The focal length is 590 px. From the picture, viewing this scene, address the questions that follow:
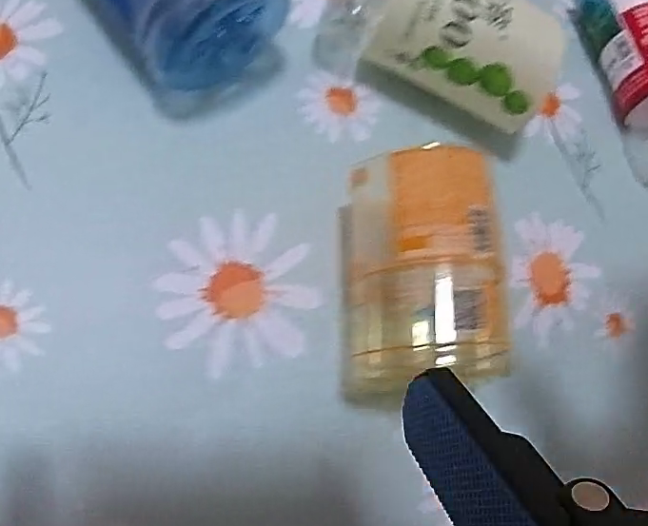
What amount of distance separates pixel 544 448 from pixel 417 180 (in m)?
0.143

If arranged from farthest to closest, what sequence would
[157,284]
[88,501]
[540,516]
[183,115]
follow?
[183,115] → [157,284] → [88,501] → [540,516]

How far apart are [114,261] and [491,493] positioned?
0.553 ft

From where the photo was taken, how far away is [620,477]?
26.1 centimetres

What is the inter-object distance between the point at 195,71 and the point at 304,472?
0.164 meters

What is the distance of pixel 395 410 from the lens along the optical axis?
232 millimetres

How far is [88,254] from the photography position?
0.209m

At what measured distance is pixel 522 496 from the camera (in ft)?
0.269

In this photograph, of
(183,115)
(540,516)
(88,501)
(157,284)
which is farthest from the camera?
(183,115)

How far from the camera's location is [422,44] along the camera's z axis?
236 mm

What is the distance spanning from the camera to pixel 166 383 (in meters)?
0.206

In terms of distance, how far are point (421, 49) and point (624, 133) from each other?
0.564 feet

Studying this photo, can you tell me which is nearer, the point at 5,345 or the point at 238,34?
the point at 5,345

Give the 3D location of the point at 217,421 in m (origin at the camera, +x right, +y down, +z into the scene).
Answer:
(-0.037, 0.059, 0.209)

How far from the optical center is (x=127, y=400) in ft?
0.656

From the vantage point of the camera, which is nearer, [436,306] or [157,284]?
[436,306]

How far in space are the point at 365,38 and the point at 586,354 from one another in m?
0.184

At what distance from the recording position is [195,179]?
0.232 metres

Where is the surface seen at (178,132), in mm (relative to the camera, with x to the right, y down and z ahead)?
(-60, -55, 235)

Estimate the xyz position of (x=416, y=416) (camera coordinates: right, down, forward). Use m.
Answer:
(0.020, 0.032, 0.119)

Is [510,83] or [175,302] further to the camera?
[510,83]

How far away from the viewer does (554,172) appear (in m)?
0.297

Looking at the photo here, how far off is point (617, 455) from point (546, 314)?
86mm
